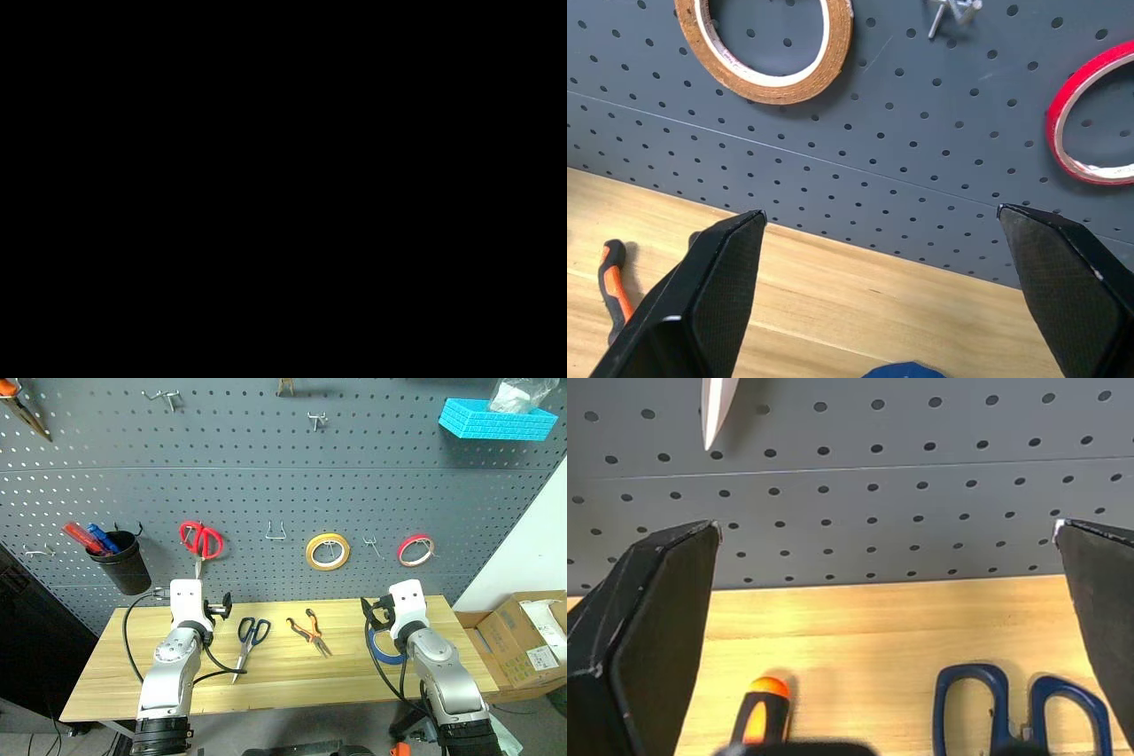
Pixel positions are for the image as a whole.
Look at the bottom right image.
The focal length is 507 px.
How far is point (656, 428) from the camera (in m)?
0.230
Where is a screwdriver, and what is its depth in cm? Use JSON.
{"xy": [760, 709], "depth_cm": 25.8}
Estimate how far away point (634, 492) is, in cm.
26.3
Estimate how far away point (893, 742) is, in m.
0.259
